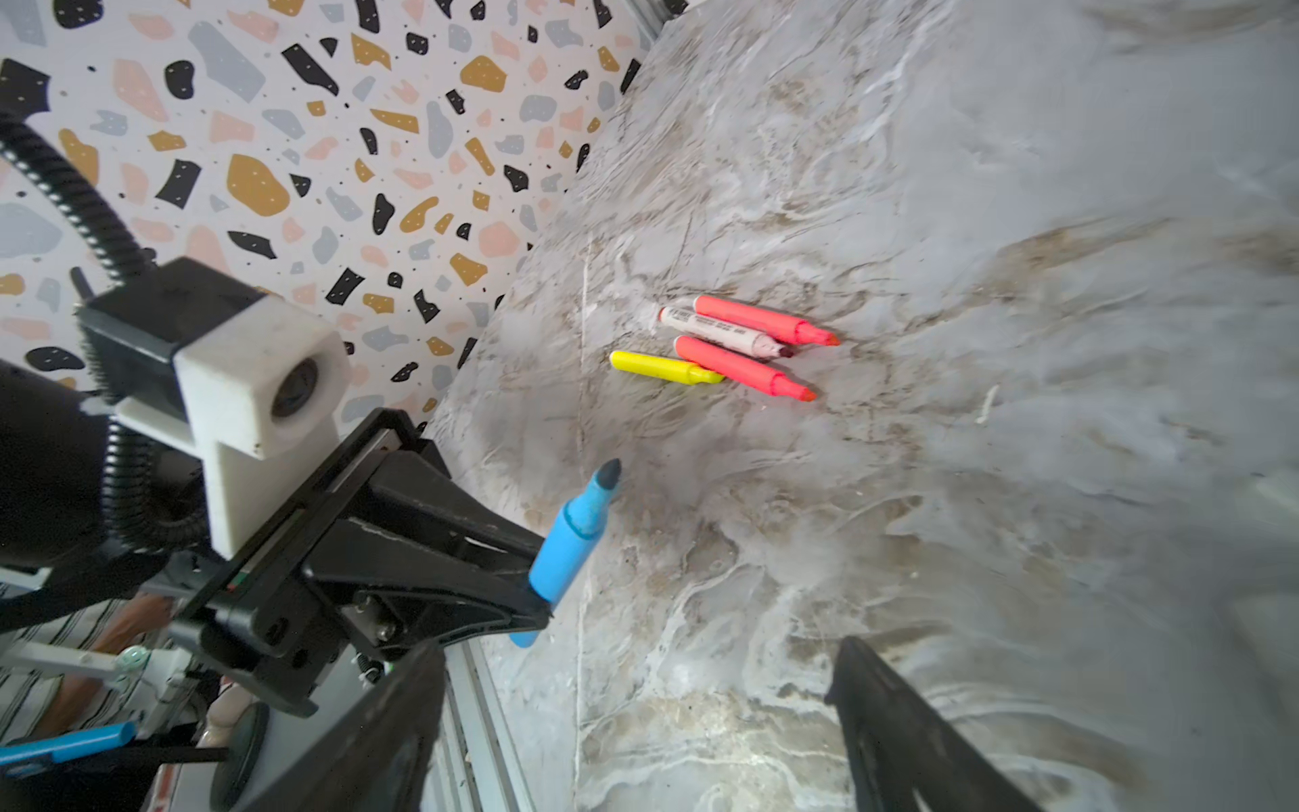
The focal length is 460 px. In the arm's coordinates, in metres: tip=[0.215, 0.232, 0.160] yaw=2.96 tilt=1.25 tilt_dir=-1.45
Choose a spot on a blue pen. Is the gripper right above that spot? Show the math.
Blue pen: pixel (570, 543)
Spot straight below the gripper: (879, 716)
Offset right in the image ≈ -0.031 m
Offset up in the image ≈ 0.034 m
Image right, in the arm's axes = (cos(yaw), sin(yaw)) = (cos(2.96), sin(2.96)) = (-0.984, 0.181)
Image up, in the arm's axes = (-sin(yaw), cos(yaw)) = (-0.181, -0.984)
Move = offset right × image right + offset up × image up = -0.031 × (-0.984, 0.181) + 0.034 × (-0.181, -0.984) = (0.024, -0.039) m
New position = tip + move = (0.215, 0.232) + (0.024, -0.039) = (0.239, 0.193) m
Distance to move = √(0.024² + (-0.039)²) = 0.046 m
Lined up (within 0.02 m)? 0.046 ≥ 0.02, so no
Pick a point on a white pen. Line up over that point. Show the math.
White pen: pixel (733, 336)
Spot straight below the gripper: (879, 716)
Offset right in the image ≈ -0.022 m
Offset up in the image ≈ 0.198 m
Image right, in the arm's axes = (cos(yaw), sin(yaw)) = (cos(2.96), sin(2.96)) = (-0.984, 0.181)
Image up, in the arm's axes = (-sin(yaw), cos(yaw)) = (-0.181, -0.984)
Move = offset right × image right + offset up × image up = -0.022 × (-0.984, 0.181) + 0.198 × (-0.181, -0.984) = (-0.014, -0.199) m
New position = tip + move = (0.215, 0.232) + (-0.014, -0.199) = (0.201, 0.033) m
Distance to move = √((-0.014)² + (-0.199)²) = 0.199 m
Lined up already (within 0.02 m)? 0.199 ≥ 0.02, so no
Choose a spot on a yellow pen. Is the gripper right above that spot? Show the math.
Yellow pen: pixel (660, 367)
Spot straight below the gripper: (879, 716)
Offset right in the image ≈ -0.086 m
Offset up in the image ≈ 0.212 m
Image right, in the arm's axes = (cos(yaw), sin(yaw)) = (cos(2.96), sin(2.96)) = (-0.984, 0.181)
Image up, in the arm's axes = (-sin(yaw), cos(yaw)) = (-0.181, -0.984)
Move = offset right × image right + offset up × image up = -0.086 × (-0.984, 0.181) + 0.212 × (-0.181, -0.984) = (0.046, -0.224) m
New position = tip + move = (0.215, 0.232) + (0.046, -0.224) = (0.261, 0.008) m
Distance to move = √(0.046² + (-0.224)²) = 0.229 m
Lined up (within 0.02 m)? 0.229 ≥ 0.02, so no
